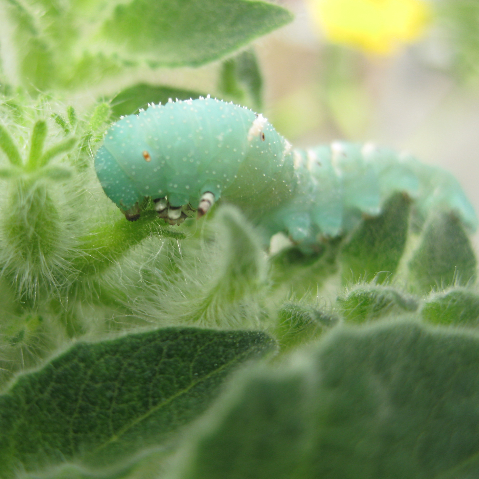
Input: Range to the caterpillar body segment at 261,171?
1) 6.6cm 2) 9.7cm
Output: 2
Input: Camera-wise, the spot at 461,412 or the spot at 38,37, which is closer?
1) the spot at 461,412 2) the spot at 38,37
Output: 1
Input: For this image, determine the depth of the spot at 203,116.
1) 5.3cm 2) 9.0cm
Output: 2
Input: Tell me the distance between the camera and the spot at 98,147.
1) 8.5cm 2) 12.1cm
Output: 1
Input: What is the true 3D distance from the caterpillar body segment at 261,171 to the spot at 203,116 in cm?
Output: 1.1cm
